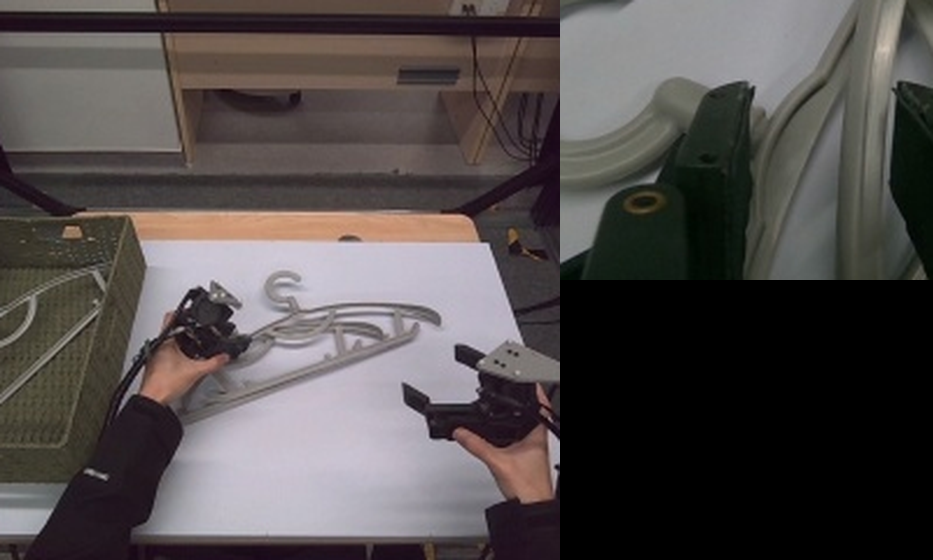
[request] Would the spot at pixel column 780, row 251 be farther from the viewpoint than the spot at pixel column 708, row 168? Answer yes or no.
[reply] yes
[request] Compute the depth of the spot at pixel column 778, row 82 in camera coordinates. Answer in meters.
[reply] 0.130 metres
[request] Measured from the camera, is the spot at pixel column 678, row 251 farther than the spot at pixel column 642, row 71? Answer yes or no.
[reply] no
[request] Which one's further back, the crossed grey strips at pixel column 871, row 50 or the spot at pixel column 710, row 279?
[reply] the crossed grey strips at pixel column 871, row 50
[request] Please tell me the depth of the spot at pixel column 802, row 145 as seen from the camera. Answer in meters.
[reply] 0.119 metres
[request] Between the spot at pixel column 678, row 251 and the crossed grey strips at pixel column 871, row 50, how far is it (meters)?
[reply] 0.069 metres
